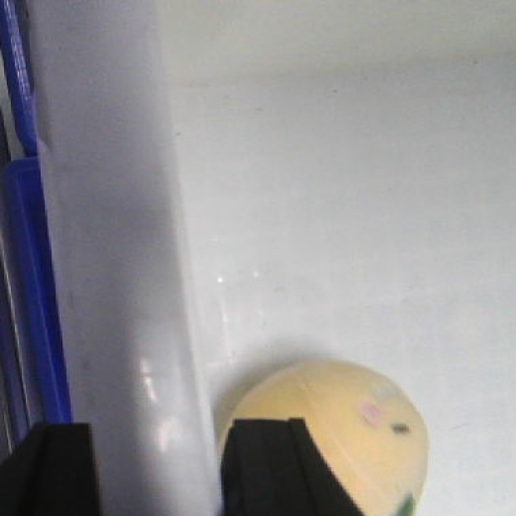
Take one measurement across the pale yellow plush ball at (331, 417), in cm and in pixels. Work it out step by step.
Actual size ≈ 6.9 cm
Edge pixels: (272, 375), (422, 481)
Apparent size = √((422 - 272)² + (481 - 375)²) = 184 px
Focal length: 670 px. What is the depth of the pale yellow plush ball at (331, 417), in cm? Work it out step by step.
Depth = focal length · actual size / apparent size = 670 · 6.9 / 184 = 25.1 cm
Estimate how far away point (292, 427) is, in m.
0.103
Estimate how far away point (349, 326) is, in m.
0.322
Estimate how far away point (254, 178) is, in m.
0.316
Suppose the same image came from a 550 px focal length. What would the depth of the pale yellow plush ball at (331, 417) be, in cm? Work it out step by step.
Depth = focal length · actual size / apparent size = 550 · 6.9 / 184 = 20.6 cm
